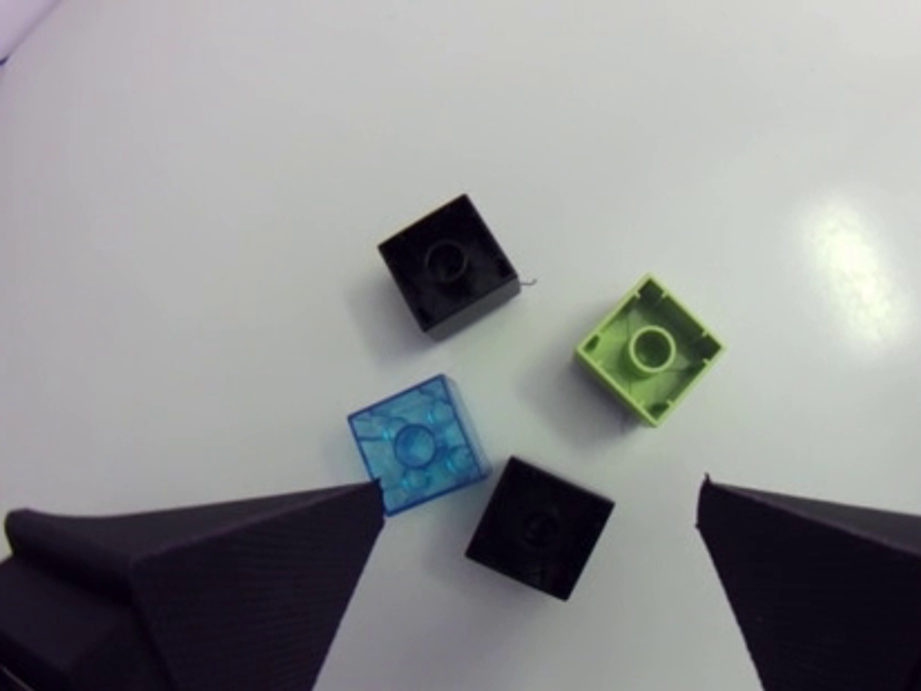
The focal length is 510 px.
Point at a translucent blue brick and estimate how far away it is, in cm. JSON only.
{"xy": [418, 444], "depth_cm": 13.8}
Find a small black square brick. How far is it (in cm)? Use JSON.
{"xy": [543, 522], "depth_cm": 13.5}
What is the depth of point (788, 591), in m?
0.072
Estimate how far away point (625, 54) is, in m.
0.176
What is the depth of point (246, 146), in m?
0.177
